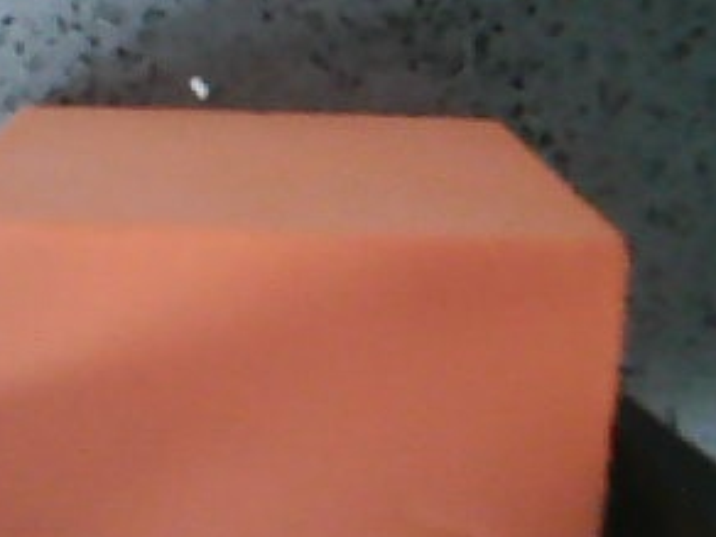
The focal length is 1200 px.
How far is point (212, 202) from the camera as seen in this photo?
0.356 ft

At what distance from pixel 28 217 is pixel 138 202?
11 millimetres

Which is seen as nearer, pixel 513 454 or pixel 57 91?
pixel 513 454

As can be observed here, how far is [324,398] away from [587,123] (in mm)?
72

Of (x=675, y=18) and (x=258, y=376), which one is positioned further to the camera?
(x=675, y=18)

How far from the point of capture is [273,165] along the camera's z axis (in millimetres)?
126

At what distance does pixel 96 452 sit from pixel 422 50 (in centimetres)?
7.6

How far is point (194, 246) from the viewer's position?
10.1 cm

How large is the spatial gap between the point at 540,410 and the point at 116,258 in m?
0.038

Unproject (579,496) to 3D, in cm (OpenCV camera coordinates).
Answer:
(1.9, 1.9, 10.9)

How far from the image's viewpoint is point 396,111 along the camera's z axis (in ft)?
0.525

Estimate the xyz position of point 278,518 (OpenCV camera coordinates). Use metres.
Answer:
(-0.007, 0.022, 0.108)

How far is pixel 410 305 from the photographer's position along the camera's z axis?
104 mm

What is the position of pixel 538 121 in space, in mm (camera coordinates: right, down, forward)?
(23, -19, 162)

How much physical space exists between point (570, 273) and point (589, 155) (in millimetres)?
62

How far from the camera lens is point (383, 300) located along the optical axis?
10.4 cm

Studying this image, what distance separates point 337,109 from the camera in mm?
159

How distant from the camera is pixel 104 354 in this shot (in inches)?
4.06

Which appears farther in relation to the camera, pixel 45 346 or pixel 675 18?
pixel 675 18

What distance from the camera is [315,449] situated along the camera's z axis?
0.107 metres
